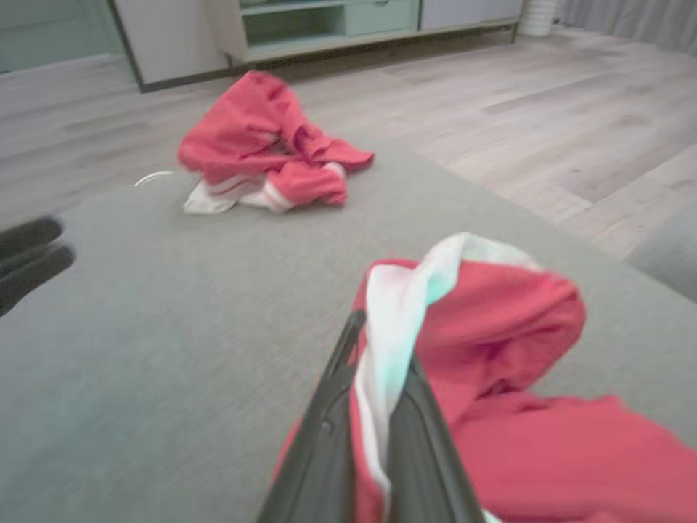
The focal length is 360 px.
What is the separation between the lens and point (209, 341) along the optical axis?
24.7cm

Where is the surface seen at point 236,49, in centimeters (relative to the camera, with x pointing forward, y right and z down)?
(175.7, -51.8, -97.9)

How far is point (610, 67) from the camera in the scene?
215.5 cm

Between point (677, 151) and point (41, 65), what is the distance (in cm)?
343.8

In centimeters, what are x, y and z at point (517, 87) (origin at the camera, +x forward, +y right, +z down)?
(185.1, 86.8, -89.4)

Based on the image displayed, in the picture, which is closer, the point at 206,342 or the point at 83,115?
the point at 206,342

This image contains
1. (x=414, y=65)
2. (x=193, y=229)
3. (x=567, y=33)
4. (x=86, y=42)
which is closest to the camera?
(x=193, y=229)

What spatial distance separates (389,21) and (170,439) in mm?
2288

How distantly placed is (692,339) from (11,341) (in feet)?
1.674

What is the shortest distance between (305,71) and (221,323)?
2173 millimetres

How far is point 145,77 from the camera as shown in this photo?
6.089 ft

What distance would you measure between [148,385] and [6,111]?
93.74 inches

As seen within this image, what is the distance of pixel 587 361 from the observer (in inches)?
8.35

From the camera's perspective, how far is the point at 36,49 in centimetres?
229.7

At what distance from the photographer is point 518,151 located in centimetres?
130.6

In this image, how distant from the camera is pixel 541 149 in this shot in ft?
4.295

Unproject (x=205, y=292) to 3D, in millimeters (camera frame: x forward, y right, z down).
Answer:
(284, -111, 25)

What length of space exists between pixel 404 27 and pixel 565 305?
2.337 meters

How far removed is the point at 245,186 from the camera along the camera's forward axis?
37.5 cm

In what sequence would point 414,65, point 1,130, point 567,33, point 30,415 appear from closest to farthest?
point 30,415 → point 1,130 → point 414,65 → point 567,33

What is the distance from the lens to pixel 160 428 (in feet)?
0.675

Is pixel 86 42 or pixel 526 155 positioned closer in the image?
pixel 526 155

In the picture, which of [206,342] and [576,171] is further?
[576,171]
